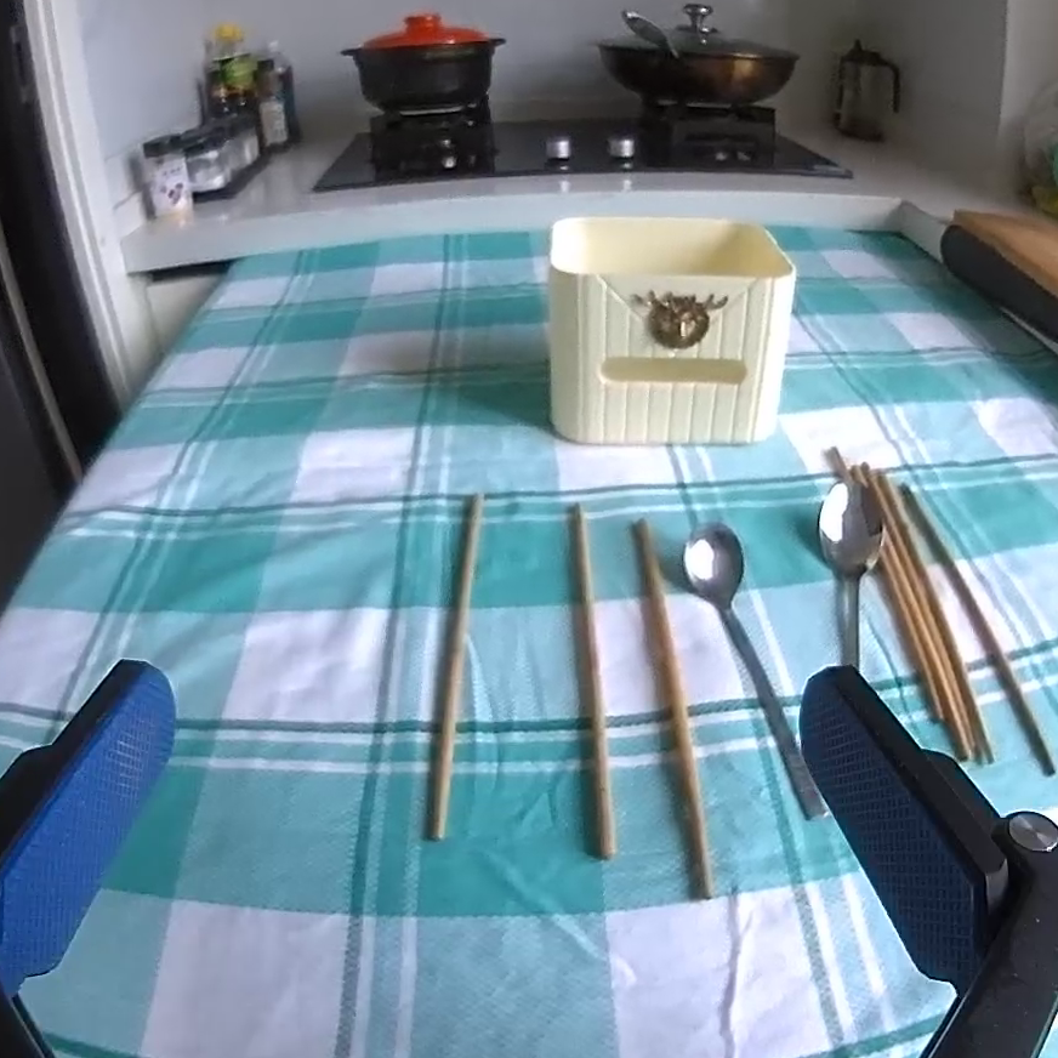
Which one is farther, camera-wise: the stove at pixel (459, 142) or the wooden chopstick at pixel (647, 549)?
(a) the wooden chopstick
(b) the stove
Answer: b
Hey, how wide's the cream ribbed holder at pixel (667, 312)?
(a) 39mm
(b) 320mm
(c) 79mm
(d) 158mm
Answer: d
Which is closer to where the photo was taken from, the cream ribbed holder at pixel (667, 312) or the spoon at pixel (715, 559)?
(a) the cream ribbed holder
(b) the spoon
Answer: b
